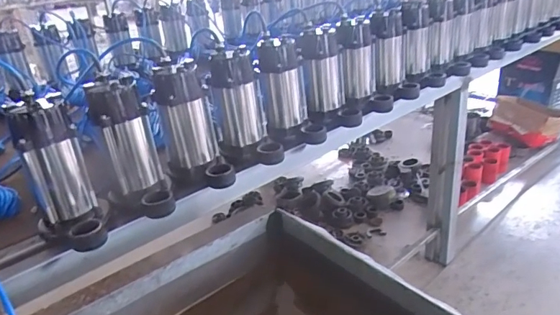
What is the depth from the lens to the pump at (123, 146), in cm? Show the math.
Edges: (113, 76), (148, 217)
Real size across the view ~ 26.0 cm
Size in the image = sqrt((148 - 113)**2 + (217 - 76)**2) = 145 px
Focal length ~ 440 px
Distance from the camera = focal length * real size / size in the image = 440 * 26.0 / 145 = 78.9 cm
